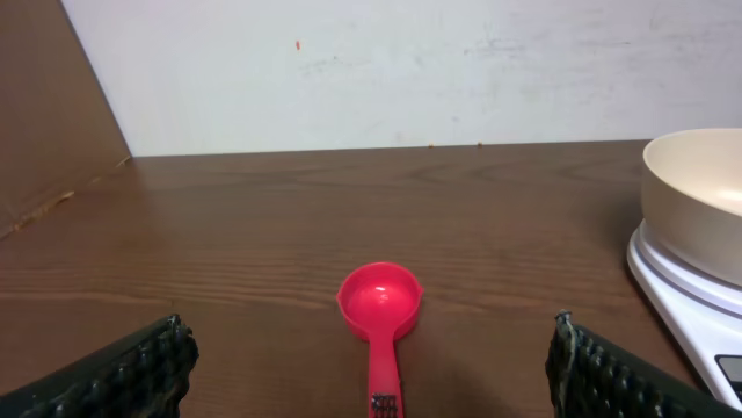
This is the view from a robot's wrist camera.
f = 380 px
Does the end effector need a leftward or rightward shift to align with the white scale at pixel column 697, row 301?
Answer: My answer: right.
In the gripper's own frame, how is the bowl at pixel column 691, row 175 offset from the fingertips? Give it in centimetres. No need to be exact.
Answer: The TCP reaches the bowl at pixel column 691, row 175 after a tool-frame translation of 28 centimetres right, 5 centimetres down and 24 centimetres forward.
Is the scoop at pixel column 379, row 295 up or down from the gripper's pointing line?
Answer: To aim directly at the scoop at pixel column 379, row 295, the end effector must shift, in its own frame, down.
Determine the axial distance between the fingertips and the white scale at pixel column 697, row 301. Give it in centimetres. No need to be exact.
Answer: Still 14 centimetres.
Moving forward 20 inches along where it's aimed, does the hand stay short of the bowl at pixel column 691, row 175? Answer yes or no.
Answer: No.
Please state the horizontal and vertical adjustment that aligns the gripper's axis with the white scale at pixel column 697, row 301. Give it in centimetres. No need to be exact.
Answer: The gripper should go 23 centimetres right and 10 centimetres down.
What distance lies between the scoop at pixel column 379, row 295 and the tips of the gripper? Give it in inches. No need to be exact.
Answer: 9 inches from the fingertips.
